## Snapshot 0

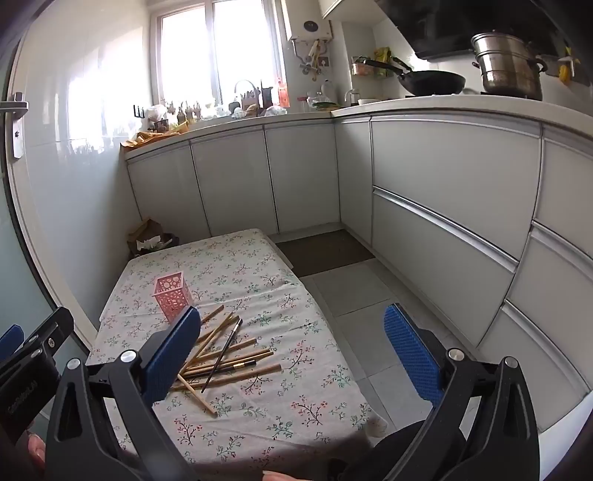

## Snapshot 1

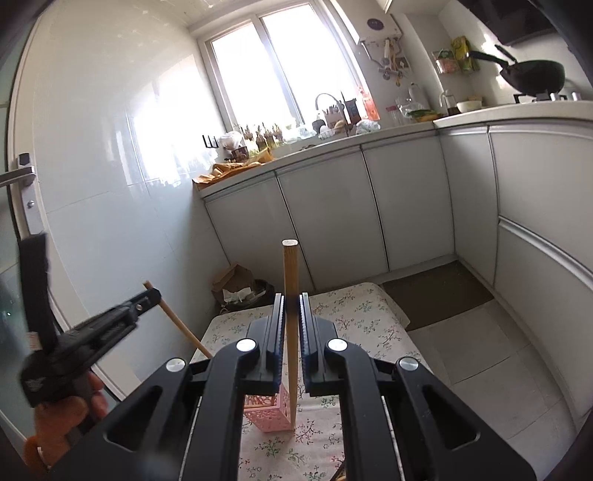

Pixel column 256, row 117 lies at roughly 1487 millimetres from the camera.
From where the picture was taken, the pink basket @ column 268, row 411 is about 298 millimetres away.
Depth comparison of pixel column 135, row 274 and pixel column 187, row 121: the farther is pixel column 187, row 121.
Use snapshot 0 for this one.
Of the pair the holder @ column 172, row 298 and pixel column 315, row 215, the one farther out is pixel column 315, row 215.
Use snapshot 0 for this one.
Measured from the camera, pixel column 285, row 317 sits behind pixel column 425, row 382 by 399 millimetres.
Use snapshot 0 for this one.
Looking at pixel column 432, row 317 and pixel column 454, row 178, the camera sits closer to pixel column 454, row 178.
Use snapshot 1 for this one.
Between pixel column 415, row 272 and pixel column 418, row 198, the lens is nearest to pixel column 418, row 198.
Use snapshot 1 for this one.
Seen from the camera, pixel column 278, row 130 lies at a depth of 1443 millimetres.
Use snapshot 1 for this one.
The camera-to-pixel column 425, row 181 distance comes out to 894 millimetres.
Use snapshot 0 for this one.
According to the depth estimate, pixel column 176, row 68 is 1243 millimetres from the camera.
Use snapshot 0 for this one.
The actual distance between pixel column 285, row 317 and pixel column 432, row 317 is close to 638 millimetres.
